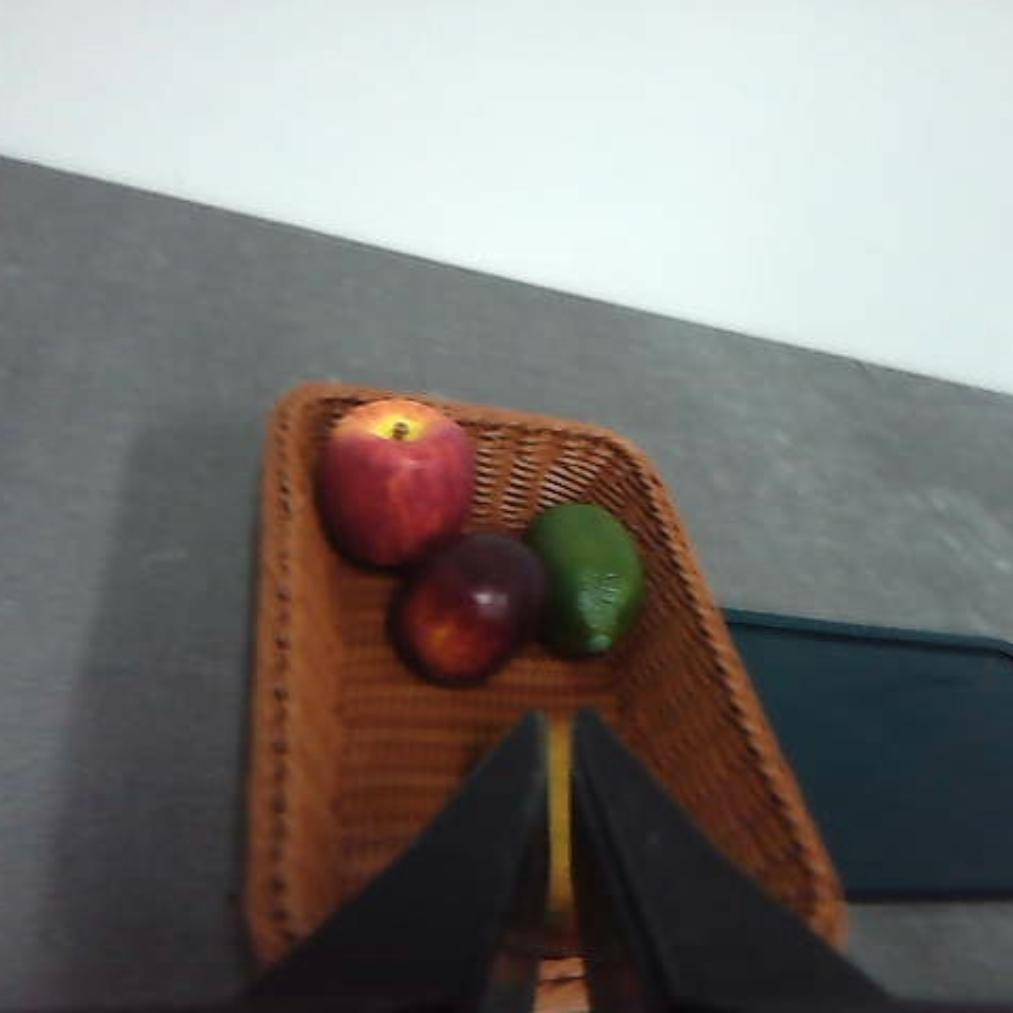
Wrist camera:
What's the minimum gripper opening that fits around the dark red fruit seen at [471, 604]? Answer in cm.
About 6.7 centimeters, judging by the image.

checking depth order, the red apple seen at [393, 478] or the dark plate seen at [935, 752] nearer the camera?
The red apple, I think.

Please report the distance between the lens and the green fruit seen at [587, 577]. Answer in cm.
Maybe 41.8 centimeters.

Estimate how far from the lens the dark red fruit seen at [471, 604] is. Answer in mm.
376 millimeters or so.

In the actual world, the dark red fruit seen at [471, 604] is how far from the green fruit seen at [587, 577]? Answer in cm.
That's roughly 6.3 centimeters.

